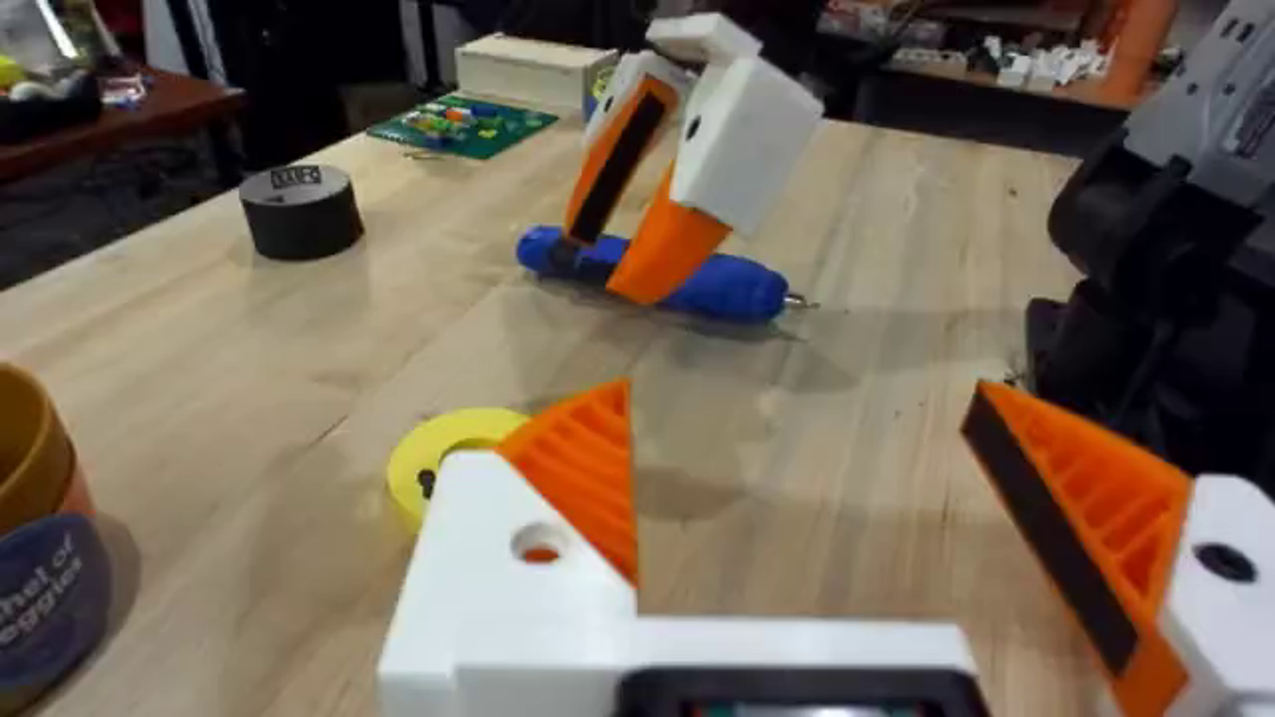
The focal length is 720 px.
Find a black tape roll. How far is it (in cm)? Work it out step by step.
Pixel: (299, 198)
Edges: (249, 225), (353, 198)
Size in the image = sqrt((353 - 249)^2 + (225 - 198)^2) = 107 px
Real size ≈ 8.2 cm
Depth = focal length * real size / size in the image = 720 * 8.2 / 107 = 55.2 cm
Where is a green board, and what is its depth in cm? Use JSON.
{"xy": [481, 140], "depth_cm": 82.3}
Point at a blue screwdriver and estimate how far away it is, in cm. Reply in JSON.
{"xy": [732, 291], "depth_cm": 50.8}
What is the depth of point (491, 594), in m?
0.12
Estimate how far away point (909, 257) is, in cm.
62.8
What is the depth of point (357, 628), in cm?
32.1
